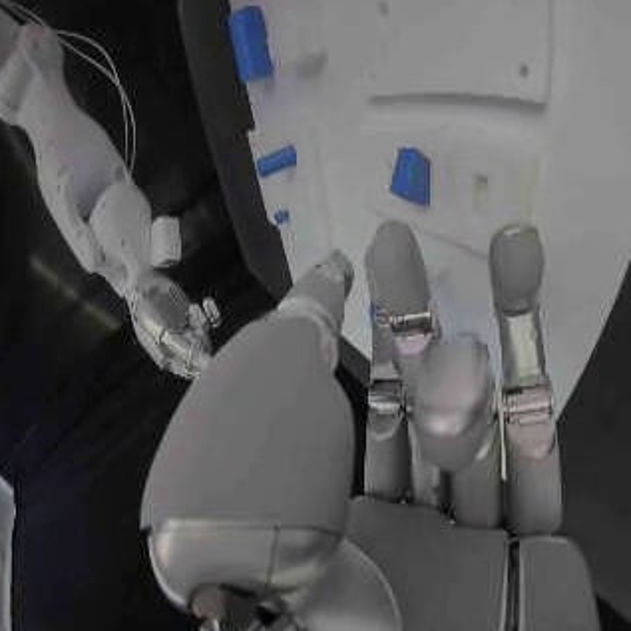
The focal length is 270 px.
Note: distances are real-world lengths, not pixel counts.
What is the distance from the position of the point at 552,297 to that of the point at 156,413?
1342mm

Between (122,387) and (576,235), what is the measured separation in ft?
5.628

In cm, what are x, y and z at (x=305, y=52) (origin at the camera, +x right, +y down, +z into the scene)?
(-1.4, -15.3, 16.7)

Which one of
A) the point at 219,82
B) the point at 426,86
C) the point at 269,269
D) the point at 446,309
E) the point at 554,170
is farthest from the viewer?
the point at 269,269

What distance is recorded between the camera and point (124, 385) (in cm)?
129.0

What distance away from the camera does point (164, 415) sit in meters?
1.069

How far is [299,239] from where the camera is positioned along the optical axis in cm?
33.0

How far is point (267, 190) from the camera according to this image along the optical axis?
0.344 m

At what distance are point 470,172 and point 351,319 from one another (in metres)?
0.223

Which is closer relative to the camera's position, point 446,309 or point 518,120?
point 518,120

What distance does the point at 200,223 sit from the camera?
83.4cm

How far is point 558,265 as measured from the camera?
0.098 metres

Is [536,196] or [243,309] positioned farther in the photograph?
[243,309]

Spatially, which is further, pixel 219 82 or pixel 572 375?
pixel 219 82

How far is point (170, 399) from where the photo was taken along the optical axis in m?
1.133

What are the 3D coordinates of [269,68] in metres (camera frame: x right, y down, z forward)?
(-0.053, -0.197, 0.234)

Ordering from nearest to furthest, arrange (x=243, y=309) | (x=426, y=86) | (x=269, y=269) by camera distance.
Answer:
1. (x=426, y=86)
2. (x=269, y=269)
3. (x=243, y=309)

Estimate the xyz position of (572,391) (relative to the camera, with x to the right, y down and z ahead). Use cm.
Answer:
(15.4, 3.4, 11.2)

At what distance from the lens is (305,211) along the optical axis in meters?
0.283

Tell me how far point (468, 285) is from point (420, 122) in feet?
0.286

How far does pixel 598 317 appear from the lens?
0.085m

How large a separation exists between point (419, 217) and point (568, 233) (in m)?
0.091

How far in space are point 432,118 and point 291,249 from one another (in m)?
0.279
